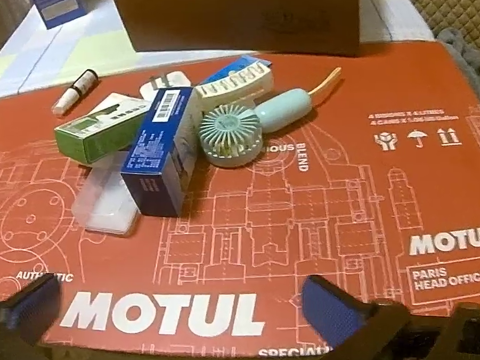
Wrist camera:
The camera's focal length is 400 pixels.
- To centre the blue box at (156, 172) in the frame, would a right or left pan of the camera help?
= left
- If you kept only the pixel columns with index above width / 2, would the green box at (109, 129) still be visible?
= no
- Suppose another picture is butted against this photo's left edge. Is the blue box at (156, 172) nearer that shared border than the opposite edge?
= yes
